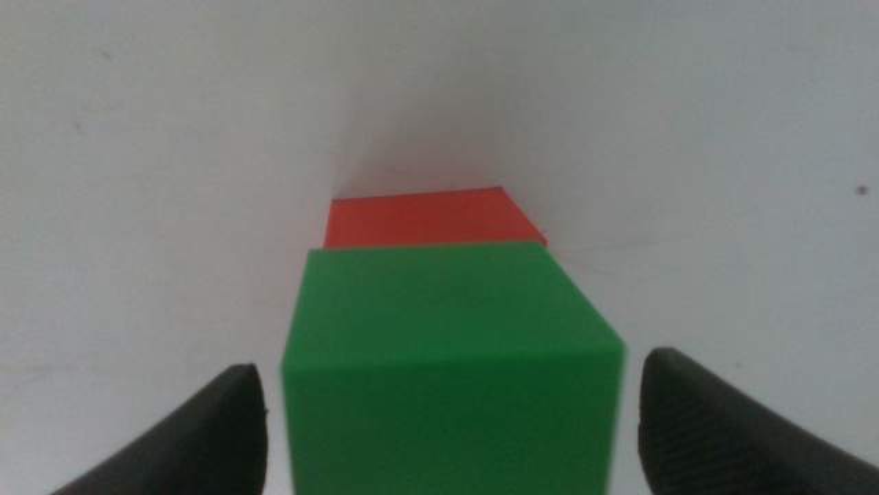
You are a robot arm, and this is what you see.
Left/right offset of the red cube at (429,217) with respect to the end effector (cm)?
About 0.6 centimeters to the left.
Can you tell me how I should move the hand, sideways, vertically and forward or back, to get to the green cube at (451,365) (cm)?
0.2 centimeters to the left, 2.9 centimeters up and 3.0 centimeters back to reach the green cube at (451,365).
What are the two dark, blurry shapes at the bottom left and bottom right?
The gripper's fingers
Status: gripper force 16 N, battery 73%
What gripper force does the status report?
16 N
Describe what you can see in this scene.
A green block sits between two dark gripper fingers at the bottom of the view. Part of a red block shows just beyond it, and the surface behind is pale with a few small dark specks.
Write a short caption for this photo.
Green block between gripper fingers, red block behind
